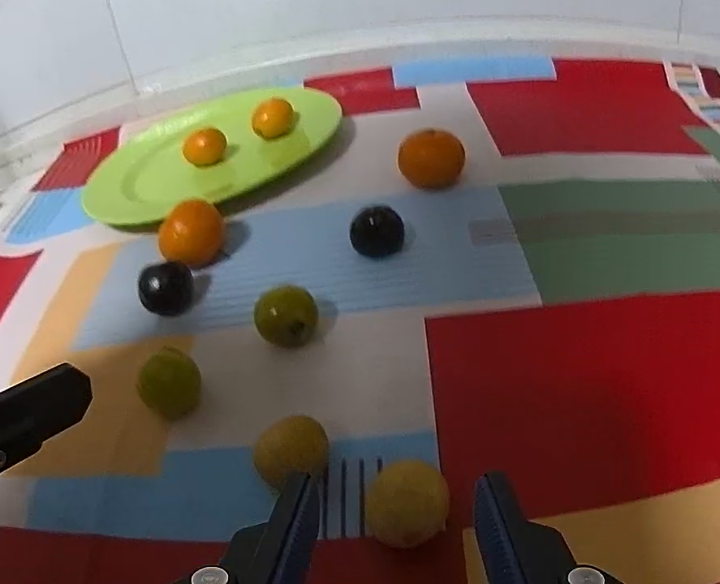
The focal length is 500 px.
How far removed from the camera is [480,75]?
1.428ft

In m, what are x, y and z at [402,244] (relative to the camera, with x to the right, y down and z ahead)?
(0.022, -0.025, 0.266)

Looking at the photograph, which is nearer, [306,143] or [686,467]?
[686,467]

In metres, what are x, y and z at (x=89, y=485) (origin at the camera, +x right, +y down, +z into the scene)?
(-0.119, 0.079, 0.182)

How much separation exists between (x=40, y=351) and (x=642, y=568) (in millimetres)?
317

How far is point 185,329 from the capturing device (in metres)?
0.244

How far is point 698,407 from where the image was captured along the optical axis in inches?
6.44

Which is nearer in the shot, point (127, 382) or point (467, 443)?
point (467, 443)

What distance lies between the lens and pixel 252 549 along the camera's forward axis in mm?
82

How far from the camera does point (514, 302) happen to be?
0.223m

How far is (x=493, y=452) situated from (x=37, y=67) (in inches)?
23.54

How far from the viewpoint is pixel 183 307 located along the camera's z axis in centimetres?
25.7

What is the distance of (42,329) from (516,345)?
0.275m

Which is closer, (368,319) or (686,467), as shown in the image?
(686,467)

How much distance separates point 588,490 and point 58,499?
21.7 centimetres

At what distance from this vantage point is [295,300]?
212 mm

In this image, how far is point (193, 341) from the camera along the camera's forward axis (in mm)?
237

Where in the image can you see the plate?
[122,199]
